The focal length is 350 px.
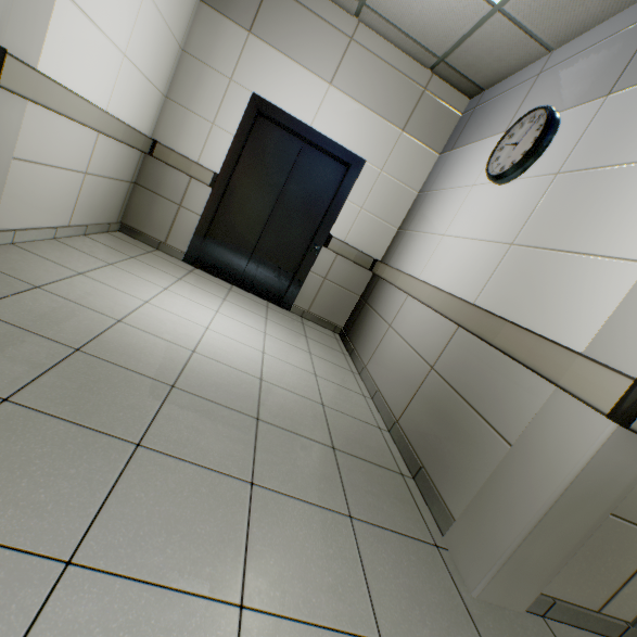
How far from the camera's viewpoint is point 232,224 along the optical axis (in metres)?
4.41

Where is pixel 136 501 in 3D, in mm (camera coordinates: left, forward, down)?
(622, 1160, 625)

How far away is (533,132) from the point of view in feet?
8.55

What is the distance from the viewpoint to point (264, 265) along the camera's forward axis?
461 centimetres

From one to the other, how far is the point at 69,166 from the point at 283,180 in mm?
2276

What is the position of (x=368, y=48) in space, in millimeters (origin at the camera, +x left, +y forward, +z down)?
(-554, 3947, -3028)

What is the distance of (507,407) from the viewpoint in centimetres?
184

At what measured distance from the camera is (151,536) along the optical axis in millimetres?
1081

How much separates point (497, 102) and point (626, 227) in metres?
2.53

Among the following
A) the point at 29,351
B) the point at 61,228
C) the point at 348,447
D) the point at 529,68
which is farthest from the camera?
the point at 529,68

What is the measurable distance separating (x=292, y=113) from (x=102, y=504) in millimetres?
4196

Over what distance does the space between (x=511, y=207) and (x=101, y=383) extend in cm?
283

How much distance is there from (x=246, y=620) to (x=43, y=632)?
1.66ft

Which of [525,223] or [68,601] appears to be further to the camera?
[525,223]

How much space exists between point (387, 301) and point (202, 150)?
276 cm

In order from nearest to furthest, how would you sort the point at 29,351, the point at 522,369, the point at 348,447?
the point at 29,351, the point at 522,369, the point at 348,447

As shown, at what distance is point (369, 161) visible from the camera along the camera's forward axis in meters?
4.29

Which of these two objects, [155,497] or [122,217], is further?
[122,217]

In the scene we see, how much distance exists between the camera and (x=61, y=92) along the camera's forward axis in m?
2.24

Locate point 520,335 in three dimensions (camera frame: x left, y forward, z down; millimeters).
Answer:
(-1089, 1905, 96)

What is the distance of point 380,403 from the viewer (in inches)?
118

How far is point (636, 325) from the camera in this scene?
143cm

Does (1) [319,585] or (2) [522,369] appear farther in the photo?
(2) [522,369]
